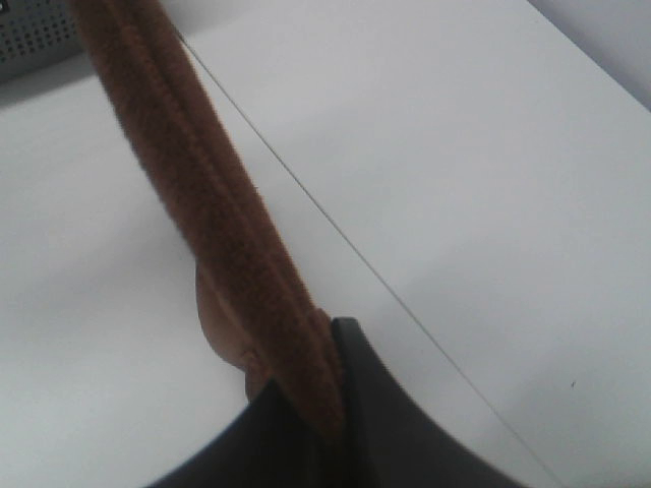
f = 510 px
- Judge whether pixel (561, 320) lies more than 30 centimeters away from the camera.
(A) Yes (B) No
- (A) Yes
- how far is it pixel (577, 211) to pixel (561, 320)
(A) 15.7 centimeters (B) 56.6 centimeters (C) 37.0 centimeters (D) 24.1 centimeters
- (A) 15.7 centimeters
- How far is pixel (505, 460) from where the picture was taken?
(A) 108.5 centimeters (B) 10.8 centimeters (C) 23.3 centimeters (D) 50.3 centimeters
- (D) 50.3 centimeters
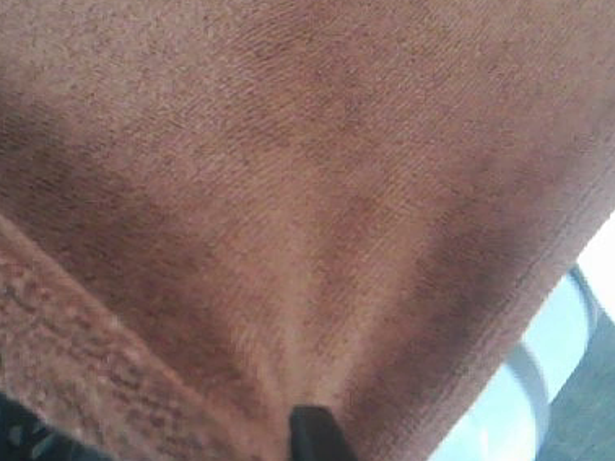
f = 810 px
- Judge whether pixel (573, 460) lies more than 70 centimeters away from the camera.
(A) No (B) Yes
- (B) Yes
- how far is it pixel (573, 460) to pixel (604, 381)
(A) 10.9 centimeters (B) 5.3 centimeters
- (A) 10.9 centimeters
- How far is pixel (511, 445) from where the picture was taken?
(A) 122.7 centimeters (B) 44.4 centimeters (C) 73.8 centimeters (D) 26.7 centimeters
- (B) 44.4 centimeters
